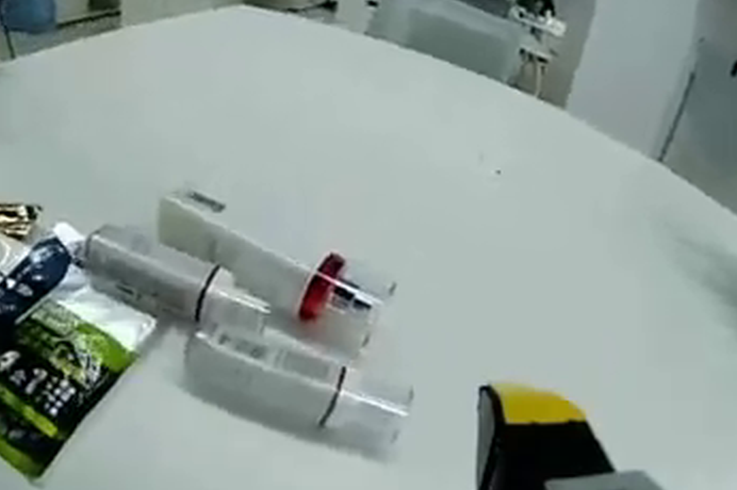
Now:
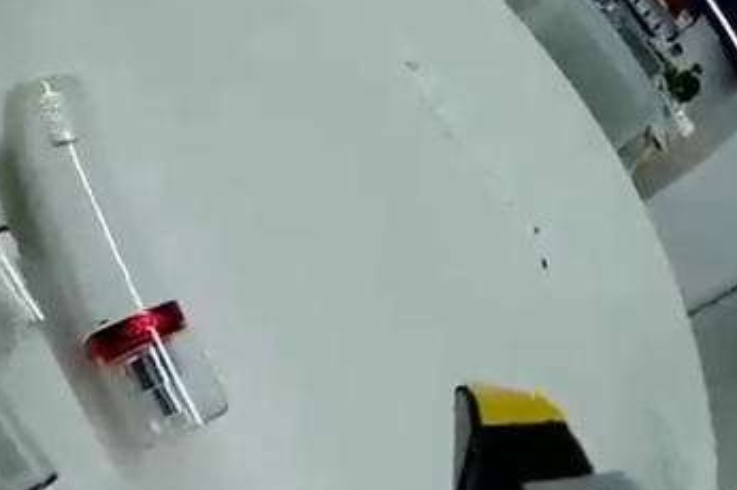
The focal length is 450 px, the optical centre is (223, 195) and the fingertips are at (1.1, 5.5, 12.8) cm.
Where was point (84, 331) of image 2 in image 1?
[292, 309]
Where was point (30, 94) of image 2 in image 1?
[174, 201]
